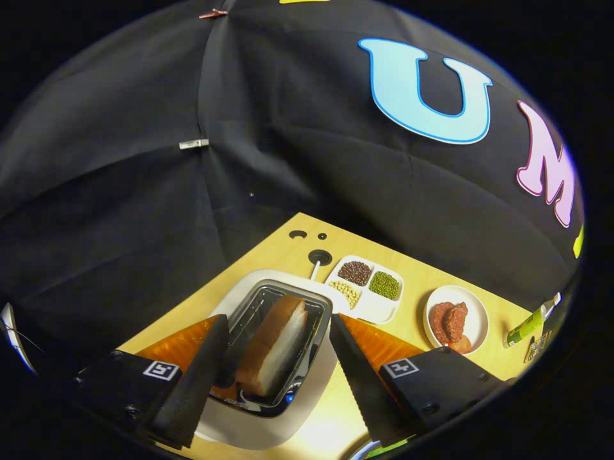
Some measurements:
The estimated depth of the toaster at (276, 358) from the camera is 11.0 cm.
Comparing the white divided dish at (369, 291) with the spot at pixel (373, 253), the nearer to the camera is the white divided dish at (369, 291).
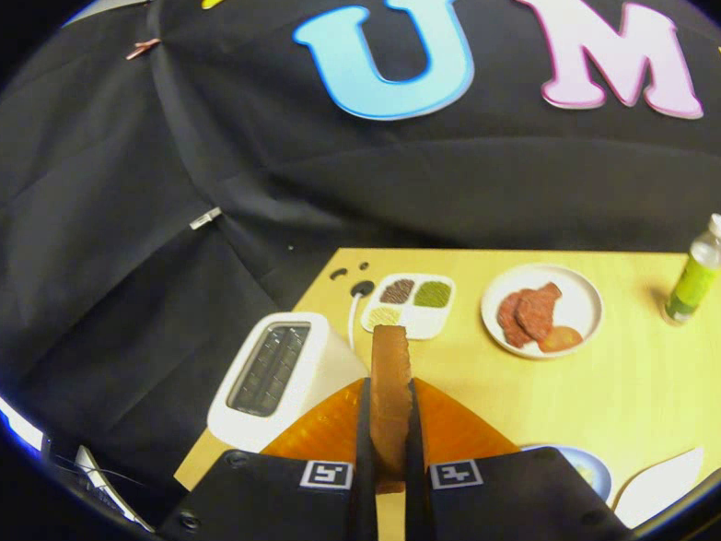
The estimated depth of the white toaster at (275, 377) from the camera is 31.1 cm.
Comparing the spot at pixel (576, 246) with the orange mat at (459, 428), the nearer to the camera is the orange mat at (459, 428).
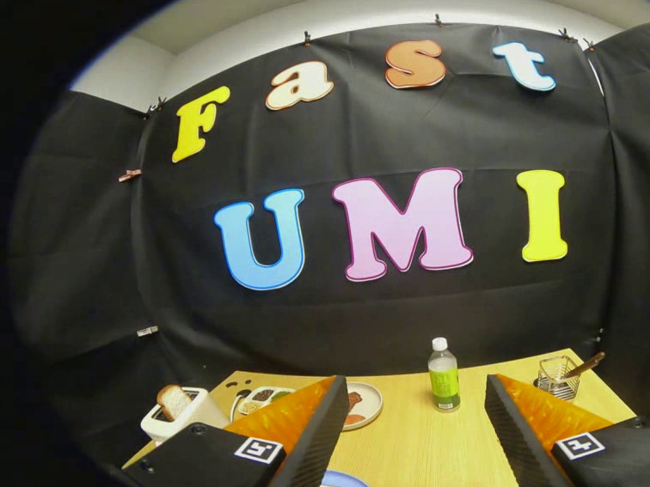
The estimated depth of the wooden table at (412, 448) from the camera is 39.2 cm.
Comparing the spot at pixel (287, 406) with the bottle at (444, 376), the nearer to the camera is the spot at pixel (287, 406).
